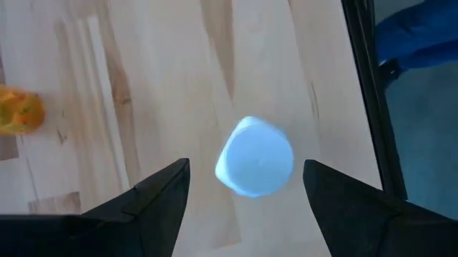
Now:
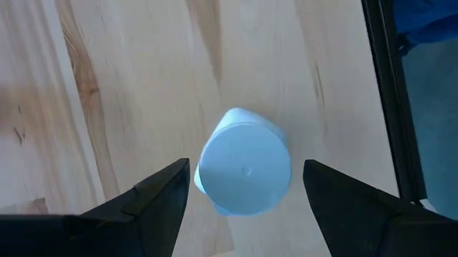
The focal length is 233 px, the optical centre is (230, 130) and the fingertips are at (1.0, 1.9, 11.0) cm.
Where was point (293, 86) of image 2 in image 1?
[293, 100]
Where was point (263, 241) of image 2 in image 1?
[266, 234]
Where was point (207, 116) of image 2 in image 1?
[222, 124]
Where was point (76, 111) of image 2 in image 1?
[111, 117]
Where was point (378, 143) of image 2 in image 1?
[364, 150]
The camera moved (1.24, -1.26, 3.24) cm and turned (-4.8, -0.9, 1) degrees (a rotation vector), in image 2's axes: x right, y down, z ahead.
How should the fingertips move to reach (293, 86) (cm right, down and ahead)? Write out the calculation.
Match in image 1: (293, 100)
Lens distortion: small
With the camera's turn undone = (293, 100) rotated by (4.8, 0.9, -1) degrees = (297, 79)
Shift in y = 79 - 86 = -7 px, too small to triangulate
Estimated depth ≈ 17.9 cm
Right of the camera = (x - centre x) × depth / focal length = (293 - 230) × 17.9 / 233 = 4.8 cm
Down from the camera = (y - centre y) × depth / focal length = (86 - 130) × 17.9 / 233 = -3.4 cm
Offset = (right, down, depth) - fingertips = (4.8, -3.4, 17.9) - (1.0, 1.9, 11.0) = (3.8, -5.3, 6.9) cm
Would the fingertips close on that exact spot? no
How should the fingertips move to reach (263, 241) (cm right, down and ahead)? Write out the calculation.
Match in image 1: (266, 234)
Lens distortion: small
With the camera's turn undone = (266, 234) rotated by (4.8, 0.9, -1) degrees = (270, 211)
Shift in y = 211 - 241 = -30 px
Pixels from centre = 211 - 130 = 81 px
Depth = (focal length × move down - pixels from centre × move ahead) / shift = (233 × (-1.26) - 81 × 3.24) / (-30) = (-293.58 - 262.44) / (-30) = -556.02 / (-30) = 18.5 cm
Right of the camera = (x - centre x) × depth / focal length = (263 - 230) × 18.5 / 233 = 2.6 cm
Down from the camera = (y - centre y) × depth / focal length = (241 - 130) × 18.5 / 233 = 8.8 cm
Offset = (right, down, depth) - fingertips = (2.6, 8.8, 18.5) - (1.0, 1.9, 11.0) = (1.6, 6.9, 7.5) cm
Would the fingertips close on that exact spot? no
